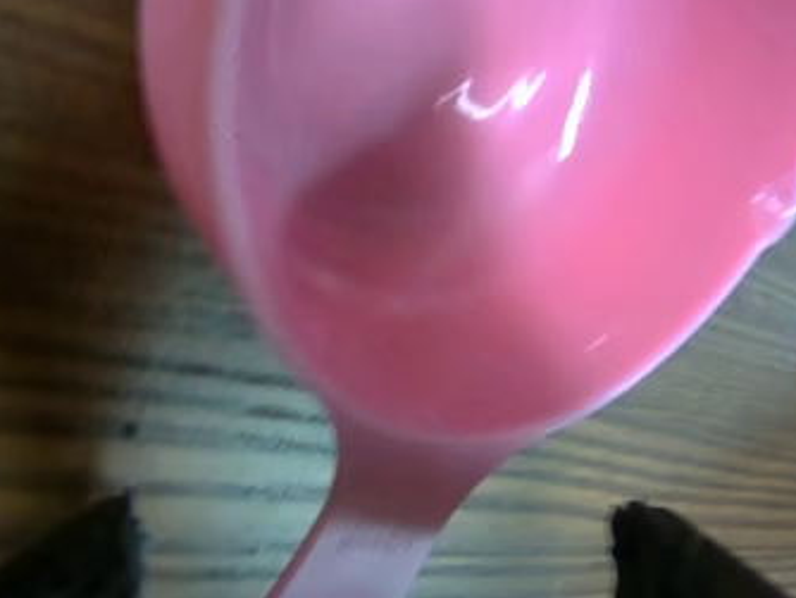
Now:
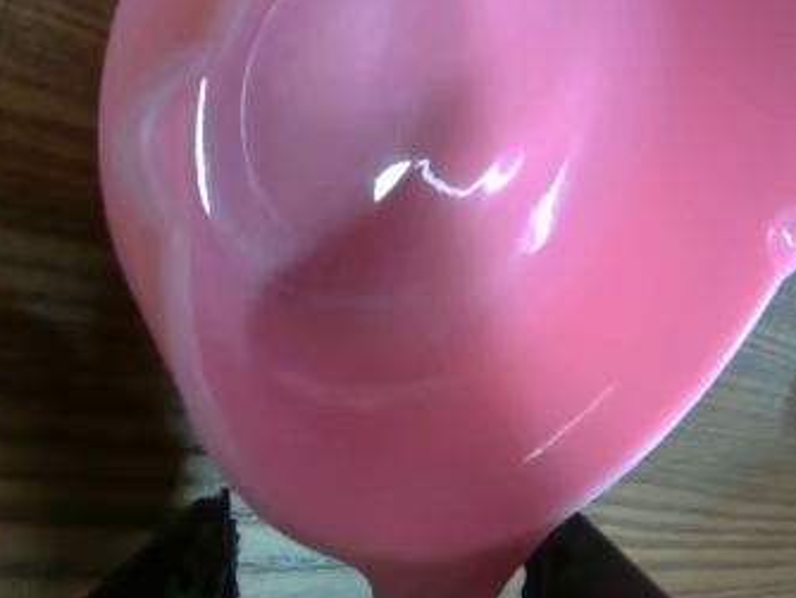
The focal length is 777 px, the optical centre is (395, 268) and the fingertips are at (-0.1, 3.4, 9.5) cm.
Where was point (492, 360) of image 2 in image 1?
[512, 277]
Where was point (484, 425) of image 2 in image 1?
[503, 335]
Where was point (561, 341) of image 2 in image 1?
[572, 268]
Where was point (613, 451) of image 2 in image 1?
[618, 368]
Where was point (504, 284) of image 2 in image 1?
[522, 207]
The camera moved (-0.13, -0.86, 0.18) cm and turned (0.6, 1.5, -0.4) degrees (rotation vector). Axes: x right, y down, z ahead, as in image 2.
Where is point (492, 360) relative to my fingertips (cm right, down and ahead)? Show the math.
In image 1: (512, 277)
Lens distortion: small
Corrected for the turn = (512, 277) rotated by (-0.6, -1.5, 0.4) degrees = (491, 286)
Shift in y = 286 - 360 = -74 px
Pixels from centre = 286 - 268 = 18 px
Depth = (focal length * move down - pixels from centre * move ahead) / shift = (777 * (-0.86) - 18 * 0.18) / (-74) = (-668.22 - 3.24) / (-74) = -671.46 / (-74) = 9.1 cm
Right of the camera = (x - centre x) * depth / focal length = (492 - 395) * 9.1 / 777 = 1.1 cm
Down from the camera = (y - centre y) * depth / focal length = (360 - 268) * 9.1 / 777 = 1.1 cm
From the fingertips = (right, down, depth) - fingertips = (1.1, 1.1, 9.1) - (-0.1, 3.4, 9.5) = (1.2, -2.3, -0.4) cm
Between the fingers? no
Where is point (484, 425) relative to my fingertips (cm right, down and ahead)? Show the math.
In image 1: (503, 335)
Lens distortion: small
Corrected for the turn = (503, 335) rotated by (-0.6, -1.5, 0.4) degrees = (482, 344)
Shift in y = 344 - 425 = -81 px
Pixels from centre = 344 - 268 = 76 px
Depth = (focal length * move down - pixels from centre * move ahead) / shift = (777 * (-0.86) - 76 * 0.18) / (-81) = (-668.22 - 13.68) / (-81) = -681.9 / (-81) = 8.4 cm
Right of the camera = (x - centre x) * depth / focal length = (484 - 395) * 8.4 / 777 = 1.0 cm
Down from the camera = (y - centre y) * depth / focal length = (425 - 268) * 8.4 / 777 = 1.7 cm
From the fingertips = (right, down, depth) - fingertips = (1.0, 1.7, 8.4) - (-0.1, 3.4, 9.5) = (1.1, -1.7, -1.1) cm
Between the fingers? no
